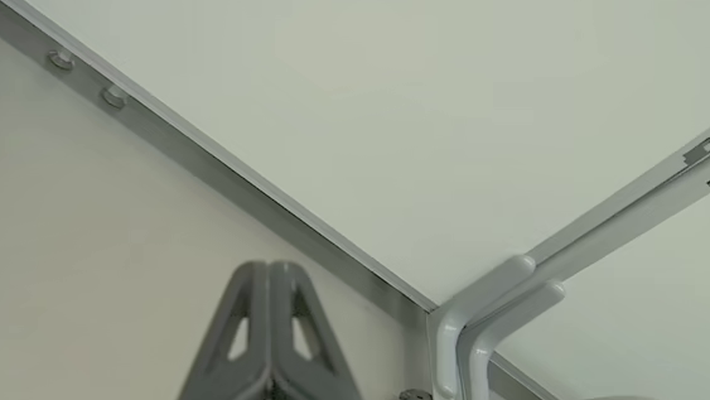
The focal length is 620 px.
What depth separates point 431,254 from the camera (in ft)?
3.071

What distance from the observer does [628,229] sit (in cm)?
89.7

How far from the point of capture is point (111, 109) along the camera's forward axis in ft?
2.797

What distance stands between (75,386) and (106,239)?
0.197 meters

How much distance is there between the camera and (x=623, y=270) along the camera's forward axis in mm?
937

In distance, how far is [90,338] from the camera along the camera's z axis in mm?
599

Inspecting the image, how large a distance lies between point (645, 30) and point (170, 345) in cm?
63.0

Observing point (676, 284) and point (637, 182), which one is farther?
point (676, 284)

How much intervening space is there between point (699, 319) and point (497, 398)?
319mm

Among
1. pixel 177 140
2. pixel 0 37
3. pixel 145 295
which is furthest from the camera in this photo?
pixel 177 140

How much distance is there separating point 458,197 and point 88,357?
52.5 centimetres

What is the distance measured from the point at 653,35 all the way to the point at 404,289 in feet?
1.505

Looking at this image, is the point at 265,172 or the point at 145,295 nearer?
the point at 145,295

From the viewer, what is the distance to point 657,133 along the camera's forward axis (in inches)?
32.29

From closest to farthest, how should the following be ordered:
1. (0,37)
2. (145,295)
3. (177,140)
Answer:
(145,295), (0,37), (177,140)

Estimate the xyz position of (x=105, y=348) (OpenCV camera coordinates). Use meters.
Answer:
(-0.256, 0.154, 0.603)

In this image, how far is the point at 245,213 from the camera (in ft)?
3.026

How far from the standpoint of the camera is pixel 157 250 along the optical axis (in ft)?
2.440

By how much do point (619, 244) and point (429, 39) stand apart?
1.310 ft

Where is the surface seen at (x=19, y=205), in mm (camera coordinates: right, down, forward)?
(-367, 3, 638)

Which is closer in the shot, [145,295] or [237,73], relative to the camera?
[145,295]

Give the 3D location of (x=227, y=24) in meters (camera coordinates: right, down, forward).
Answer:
(-0.152, -0.210, 0.745)

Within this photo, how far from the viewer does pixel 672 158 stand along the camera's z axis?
0.840 m
